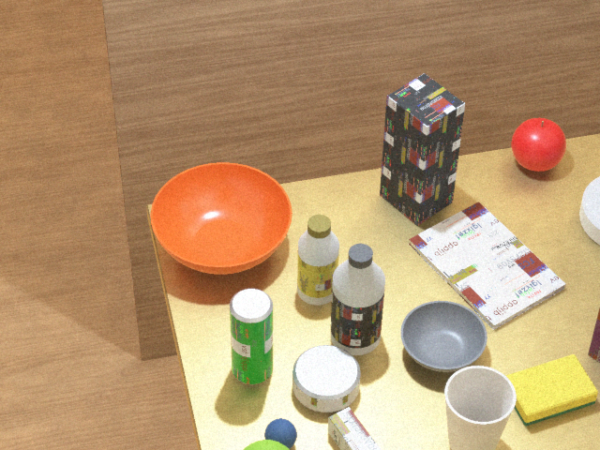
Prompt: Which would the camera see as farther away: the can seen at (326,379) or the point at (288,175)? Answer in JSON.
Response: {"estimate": "point at (288,175)"}

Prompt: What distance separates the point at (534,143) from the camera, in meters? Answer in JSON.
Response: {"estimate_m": 2.14}

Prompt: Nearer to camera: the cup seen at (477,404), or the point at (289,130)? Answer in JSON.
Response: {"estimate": "cup seen at (477,404)"}

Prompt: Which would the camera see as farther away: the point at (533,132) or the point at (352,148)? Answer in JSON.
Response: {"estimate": "point at (352,148)"}

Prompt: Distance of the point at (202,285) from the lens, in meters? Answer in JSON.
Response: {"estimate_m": 2.04}

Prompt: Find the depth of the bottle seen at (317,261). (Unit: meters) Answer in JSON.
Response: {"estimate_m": 1.95}

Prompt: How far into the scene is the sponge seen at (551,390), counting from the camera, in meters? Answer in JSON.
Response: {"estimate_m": 1.90}

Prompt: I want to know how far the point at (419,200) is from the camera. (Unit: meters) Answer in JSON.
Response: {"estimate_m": 2.08}

